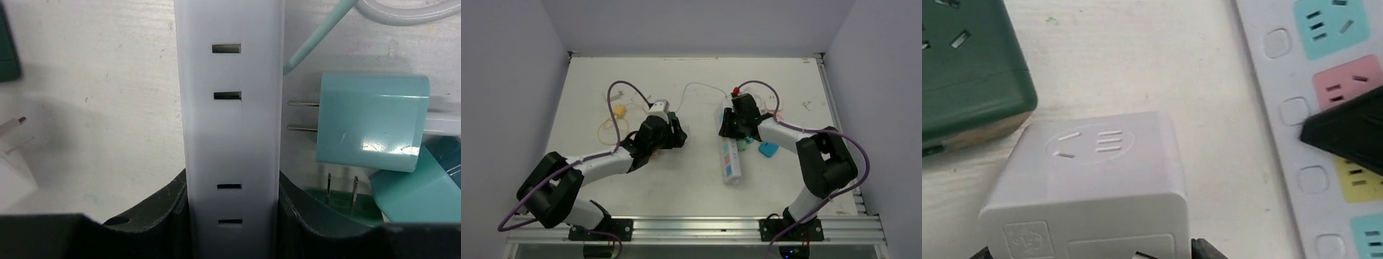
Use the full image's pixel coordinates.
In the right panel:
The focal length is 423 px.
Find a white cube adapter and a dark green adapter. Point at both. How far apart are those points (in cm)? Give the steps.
White cube adapter: pixel (1092, 230), depth: about 11.4 cm
Dark green adapter: pixel (929, 45), depth: about 14.2 cm
Difference across the image: about 8.2 cm
Depth difference = 14.2 - 11.4 = 2.8 cm
Distance = sqrt(difference across the image^2 + depth difference^2) = sqrt(8.2^2 + 2.8^2) = 8.7 cm
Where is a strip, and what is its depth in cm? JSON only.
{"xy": [1334, 87], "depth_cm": 23.3}
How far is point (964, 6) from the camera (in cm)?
14.8
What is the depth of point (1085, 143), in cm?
14.0
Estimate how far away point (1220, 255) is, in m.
0.127
